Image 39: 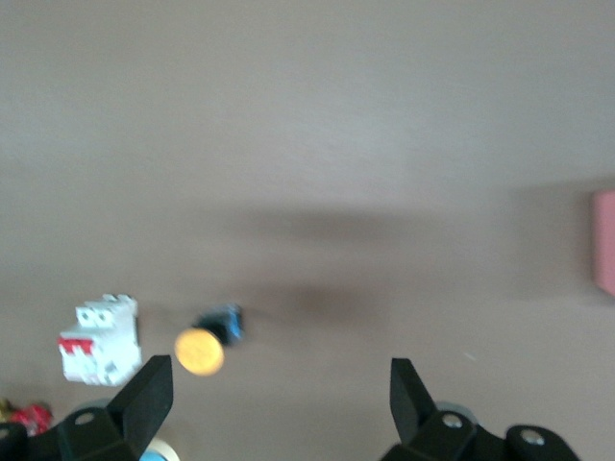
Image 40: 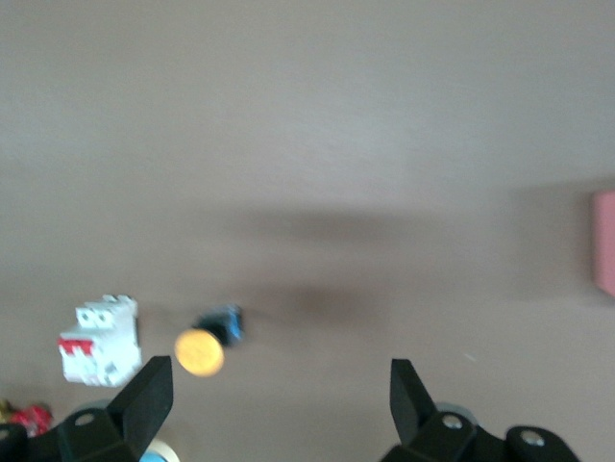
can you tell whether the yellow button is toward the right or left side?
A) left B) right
A)
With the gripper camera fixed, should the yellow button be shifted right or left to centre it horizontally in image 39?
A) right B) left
A)
